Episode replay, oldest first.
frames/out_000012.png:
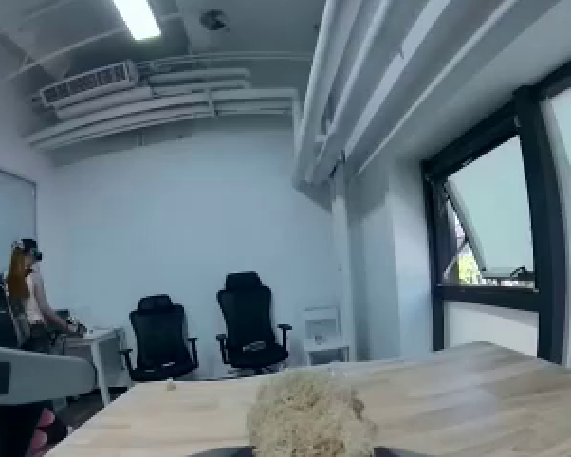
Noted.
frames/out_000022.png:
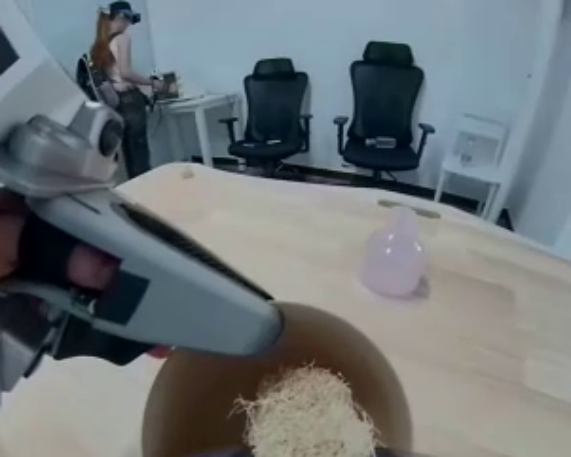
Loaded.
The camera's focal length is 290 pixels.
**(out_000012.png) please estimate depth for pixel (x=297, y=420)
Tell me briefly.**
Maybe 0.3 ft.

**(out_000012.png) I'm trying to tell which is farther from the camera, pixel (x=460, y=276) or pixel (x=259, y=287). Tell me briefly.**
Probably pixel (x=259, y=287).

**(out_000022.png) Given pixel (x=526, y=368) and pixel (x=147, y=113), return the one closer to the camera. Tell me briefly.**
pixel (x=526, y=368)

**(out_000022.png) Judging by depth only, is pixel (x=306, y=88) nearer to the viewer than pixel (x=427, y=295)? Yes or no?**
no

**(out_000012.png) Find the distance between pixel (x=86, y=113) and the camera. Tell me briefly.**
8.4 ft or so.

